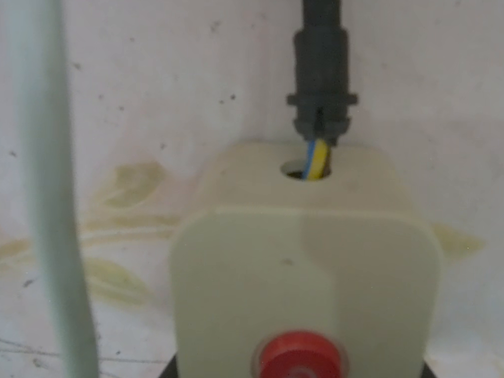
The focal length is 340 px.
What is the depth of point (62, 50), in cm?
7.7
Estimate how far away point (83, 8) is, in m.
0.074
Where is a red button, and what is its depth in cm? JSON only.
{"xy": [301, 362], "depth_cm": 6.5}
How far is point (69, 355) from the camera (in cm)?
11.1
